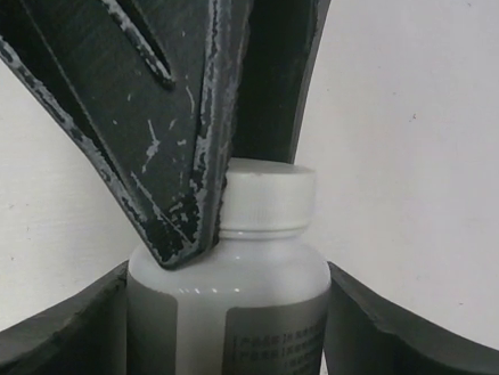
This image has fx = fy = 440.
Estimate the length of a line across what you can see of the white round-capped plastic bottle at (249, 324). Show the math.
True size ≈ 4.5 cm
Edge pixels: (127, 323), (323, 325)
Apparent size = √((323 - 127)² + (325 - 323)²) = 196 px
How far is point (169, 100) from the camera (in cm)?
8.2
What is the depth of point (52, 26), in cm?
8.6
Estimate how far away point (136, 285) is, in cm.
9.9
